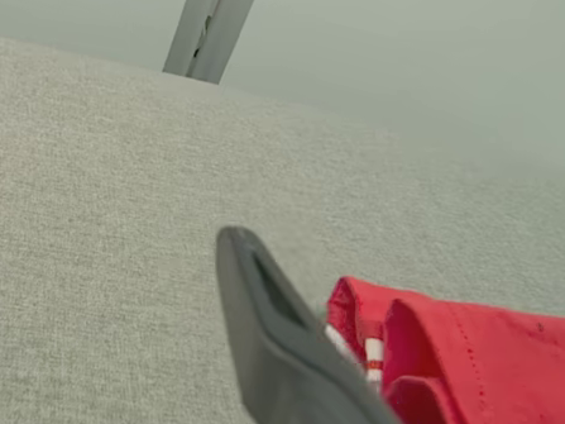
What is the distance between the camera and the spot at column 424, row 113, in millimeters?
Close to 909 mm.
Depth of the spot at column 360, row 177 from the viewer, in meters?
0.400 m.
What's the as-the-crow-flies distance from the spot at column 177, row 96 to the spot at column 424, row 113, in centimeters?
It's about 55.8 cm.
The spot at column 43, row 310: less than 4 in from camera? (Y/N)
N
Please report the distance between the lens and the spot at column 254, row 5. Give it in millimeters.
It's 742 mm away.
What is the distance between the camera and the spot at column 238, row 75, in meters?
0.785 m from the camera.
